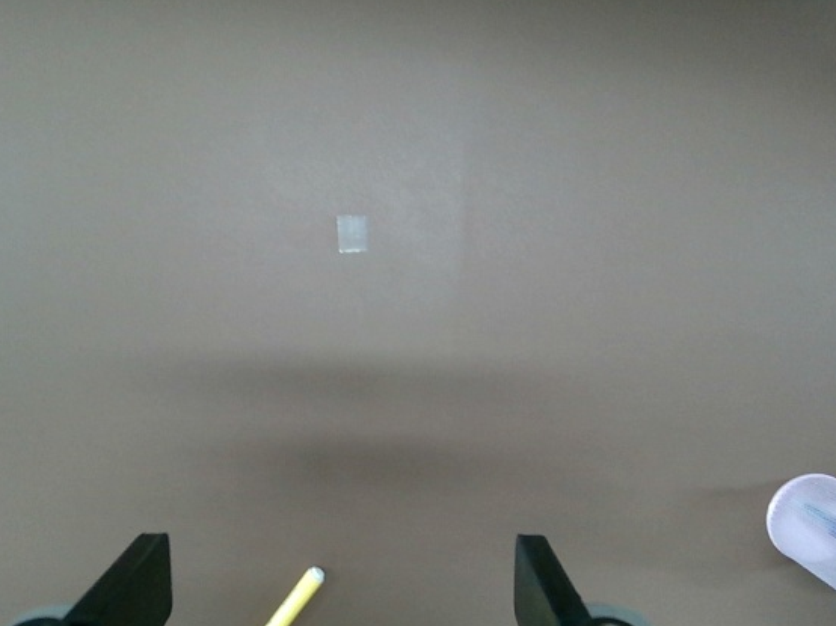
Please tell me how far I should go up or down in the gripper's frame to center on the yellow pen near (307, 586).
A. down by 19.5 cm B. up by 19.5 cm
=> A. down by 19.5 cm
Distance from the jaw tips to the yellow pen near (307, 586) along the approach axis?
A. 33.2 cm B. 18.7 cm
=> A. 33.2 cm
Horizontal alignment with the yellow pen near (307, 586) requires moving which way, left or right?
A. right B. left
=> B. left
